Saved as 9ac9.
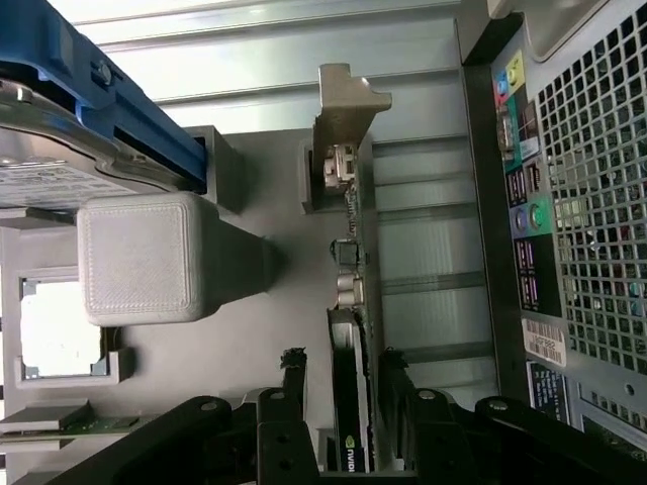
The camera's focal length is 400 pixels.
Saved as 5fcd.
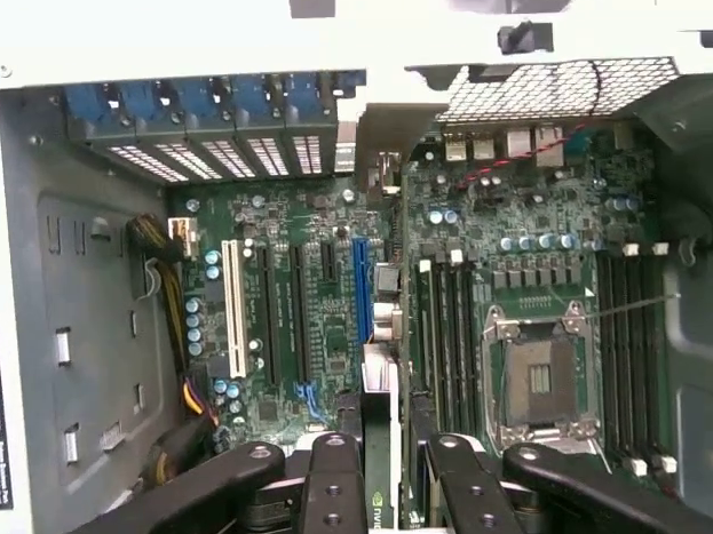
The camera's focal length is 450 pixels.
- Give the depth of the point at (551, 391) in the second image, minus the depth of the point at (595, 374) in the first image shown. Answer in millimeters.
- 150mm
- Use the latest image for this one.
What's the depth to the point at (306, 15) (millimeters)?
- 292mm
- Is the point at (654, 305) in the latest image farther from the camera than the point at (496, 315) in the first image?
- yes
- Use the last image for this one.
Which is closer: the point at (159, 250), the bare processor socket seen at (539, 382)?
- the point at (159, 250)
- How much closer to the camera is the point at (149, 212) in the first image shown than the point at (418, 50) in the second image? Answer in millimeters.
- 61mm
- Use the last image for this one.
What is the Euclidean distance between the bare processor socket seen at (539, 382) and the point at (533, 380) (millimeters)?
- 4mm
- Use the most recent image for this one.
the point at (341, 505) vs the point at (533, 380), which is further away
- the point at (533, 380)
